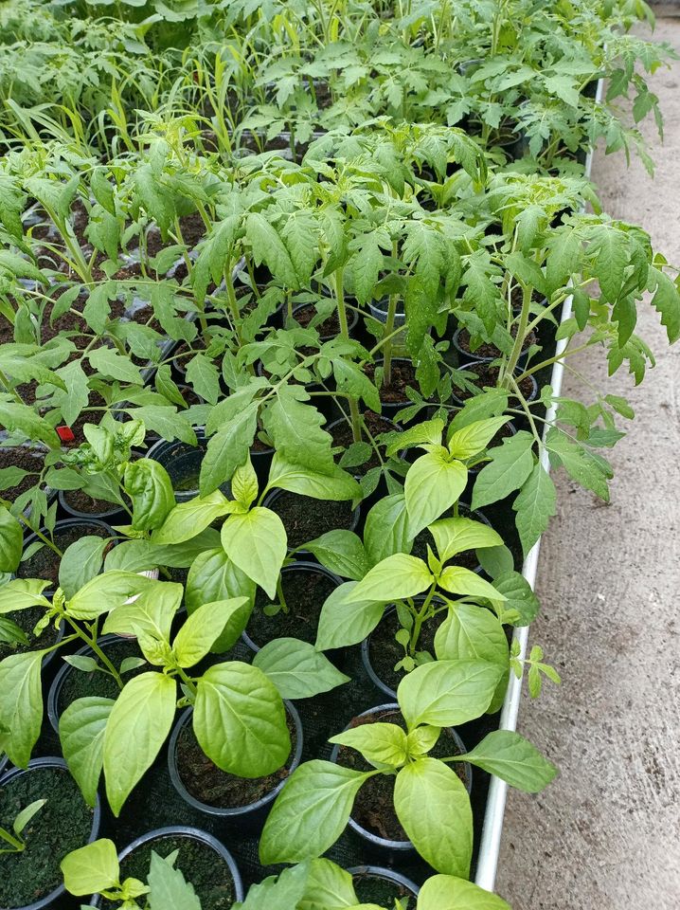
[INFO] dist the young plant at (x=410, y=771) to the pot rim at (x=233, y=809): 0.151 metres
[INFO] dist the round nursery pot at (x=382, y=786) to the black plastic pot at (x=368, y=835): 0.044 metres
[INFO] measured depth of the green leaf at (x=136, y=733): 0.489 metres
